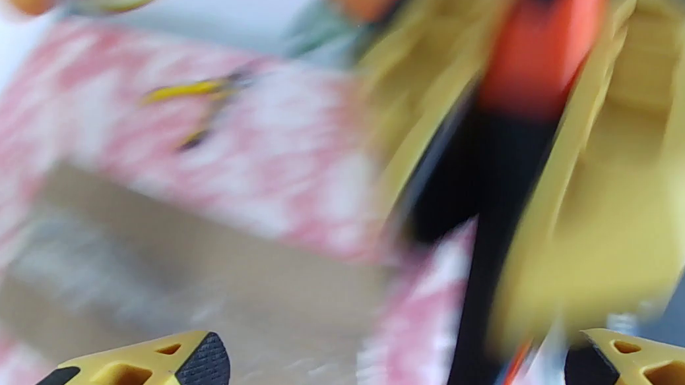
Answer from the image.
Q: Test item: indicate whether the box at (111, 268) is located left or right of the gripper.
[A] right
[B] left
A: [B]
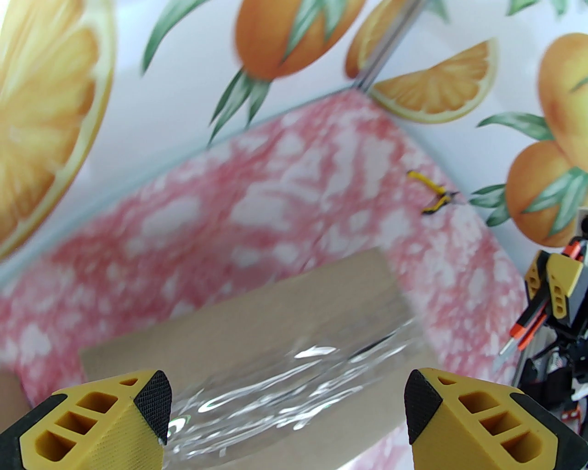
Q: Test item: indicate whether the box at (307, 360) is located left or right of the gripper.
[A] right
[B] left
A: [A]
